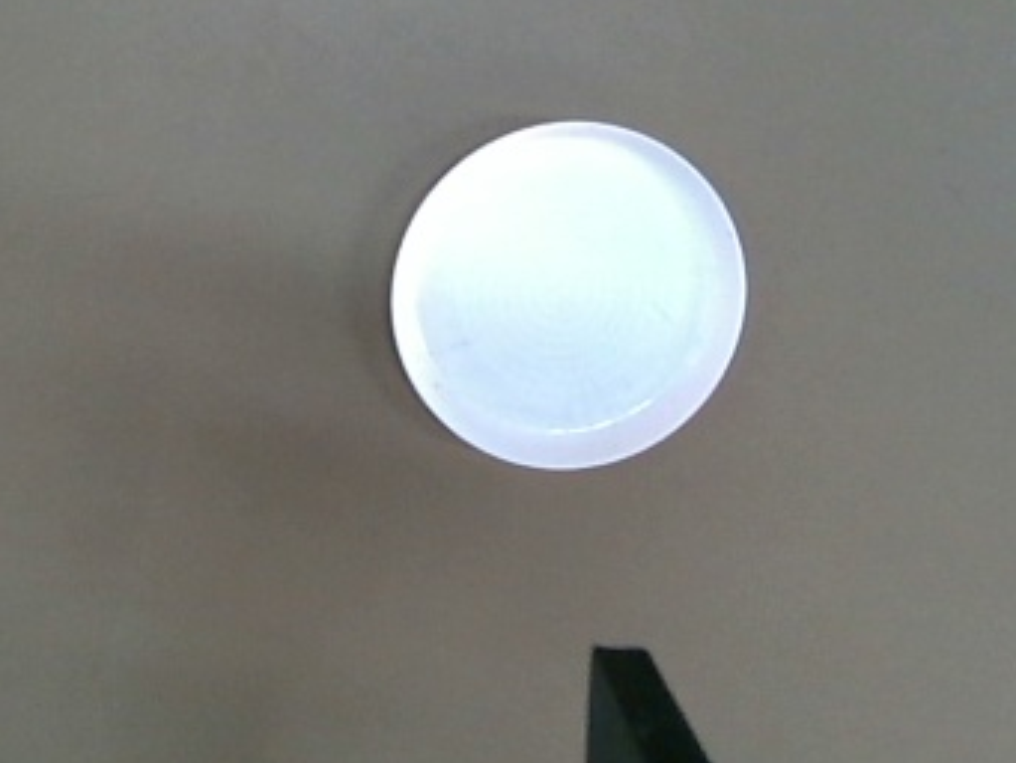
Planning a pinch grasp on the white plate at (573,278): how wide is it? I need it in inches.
7.2
